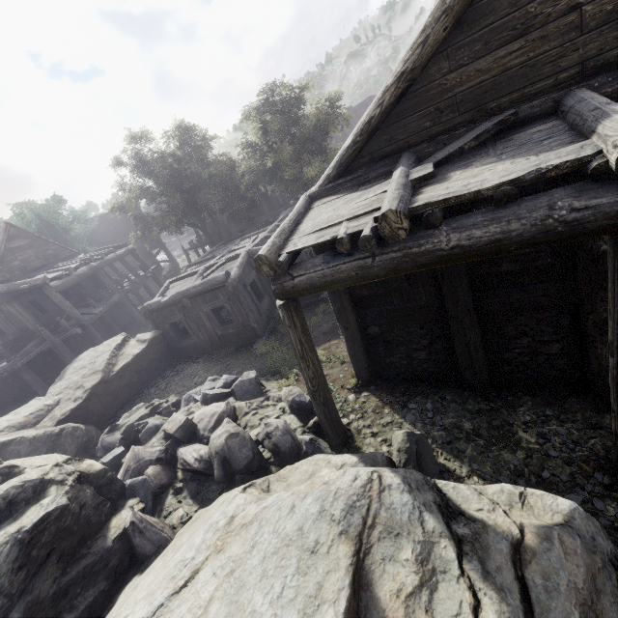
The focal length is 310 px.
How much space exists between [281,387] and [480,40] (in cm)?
843

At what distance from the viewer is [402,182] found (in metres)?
4.46

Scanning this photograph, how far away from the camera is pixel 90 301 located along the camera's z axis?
17.6 m

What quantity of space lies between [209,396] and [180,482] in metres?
2.24

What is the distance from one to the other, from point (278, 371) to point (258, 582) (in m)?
7.01

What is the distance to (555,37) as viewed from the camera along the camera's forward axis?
405cm

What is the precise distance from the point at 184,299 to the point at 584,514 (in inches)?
496

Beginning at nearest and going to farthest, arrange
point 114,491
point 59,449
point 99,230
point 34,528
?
point 34,528
point 114,491
point 59,449
point 99,230

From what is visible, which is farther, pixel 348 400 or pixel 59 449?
pixel 59 449

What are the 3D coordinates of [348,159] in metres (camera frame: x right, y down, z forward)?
(0.74, -2.84, 5.88)

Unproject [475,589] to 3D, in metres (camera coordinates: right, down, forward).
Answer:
(1.65, 2.79, 3.07)

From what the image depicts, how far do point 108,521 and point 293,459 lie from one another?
347 centimetres

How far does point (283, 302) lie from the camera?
17.7ft

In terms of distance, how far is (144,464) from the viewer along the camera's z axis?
21.9 feet

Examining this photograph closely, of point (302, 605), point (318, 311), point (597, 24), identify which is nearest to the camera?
point (302, 605)

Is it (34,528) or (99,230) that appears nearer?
(34,528)

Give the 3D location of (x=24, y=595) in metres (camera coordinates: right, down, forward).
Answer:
(-3.89, 3.91, 4.22)

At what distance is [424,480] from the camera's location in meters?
4.11

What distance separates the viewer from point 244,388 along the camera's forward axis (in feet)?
27.6

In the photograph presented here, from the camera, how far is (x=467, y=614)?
294 cm

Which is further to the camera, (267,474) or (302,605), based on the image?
(267,474)

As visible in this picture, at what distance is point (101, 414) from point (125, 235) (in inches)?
1257

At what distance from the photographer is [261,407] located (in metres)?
7.90
